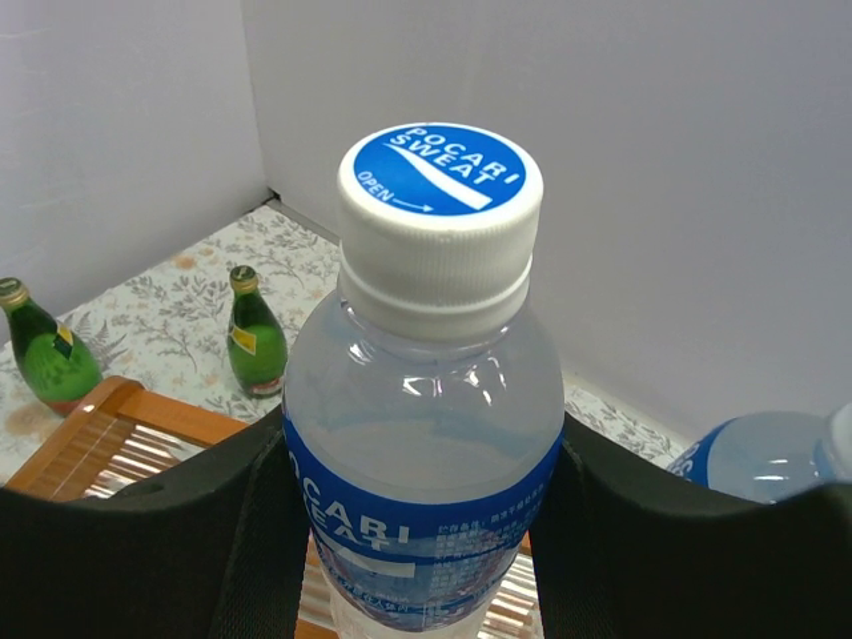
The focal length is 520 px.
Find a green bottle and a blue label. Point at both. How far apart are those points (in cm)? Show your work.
Green bottle: at (60, 372), depth ≈ 55.5 cm
Blue label: at (442, 169), depth ≈ 7.2 cm
Offset across the image ≈ 40.1 cm
Depth offset = 55.5 − 7.2 = 48.3 cm
Total distance = √(offset across the image² + depth offset²) = √(40.1² + 48.3²) = 62.8 cm
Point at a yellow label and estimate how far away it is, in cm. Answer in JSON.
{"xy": [246, 340], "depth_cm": 57.6}
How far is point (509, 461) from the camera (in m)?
0.089
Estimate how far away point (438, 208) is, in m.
0.066
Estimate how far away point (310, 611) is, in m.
0.246
